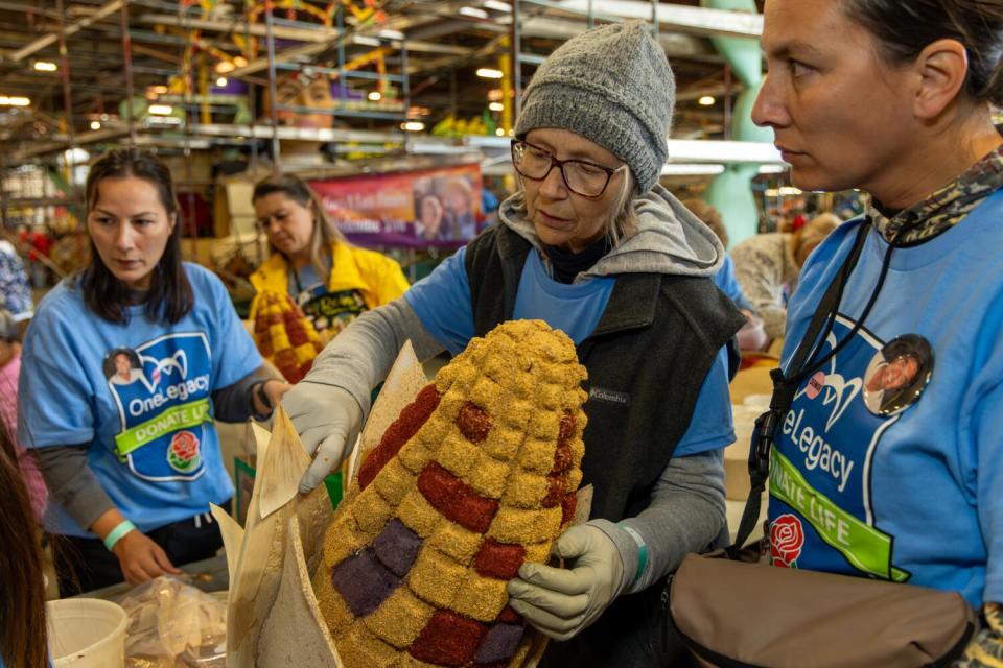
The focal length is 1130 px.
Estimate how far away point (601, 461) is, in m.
1.371
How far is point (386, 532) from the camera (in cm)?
108.1
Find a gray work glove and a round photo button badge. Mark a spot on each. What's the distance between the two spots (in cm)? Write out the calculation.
Gray work glove: at (569, 583), depth ≈ 108.4 cm
Round photo button badge: at (897, 375), depth ≈ 105.4 cm
Difference across the image ≈ 36.5 cm
Depth difference = 108.4 - 105.4 = 3.0 cm
Straight-line distance = √(difference across the image² + depth difference²) = √(36.5² + 3.0²) = 36.6 cm
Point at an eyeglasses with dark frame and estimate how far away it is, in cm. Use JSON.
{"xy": [569, 169], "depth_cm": 142.5}
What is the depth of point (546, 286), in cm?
149.6
